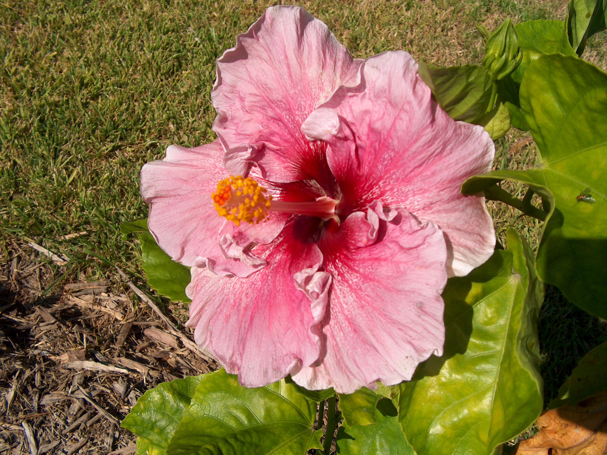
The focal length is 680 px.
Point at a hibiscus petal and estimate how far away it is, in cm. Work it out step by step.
Position in the image: (409, 155)
Endpoints: (349, 87), (493, 250)
Size in the image = sqrt((493 - 349)^2 + (250 - 87)^2) = 217 px
Real size: about 8.4 cm
Distance from the camera = focal length * real size / size in the image = 680 * 8.4 / 217 = 26.3 cm
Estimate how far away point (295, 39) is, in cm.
28.1
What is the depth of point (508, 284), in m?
0.29
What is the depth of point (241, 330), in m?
0.28
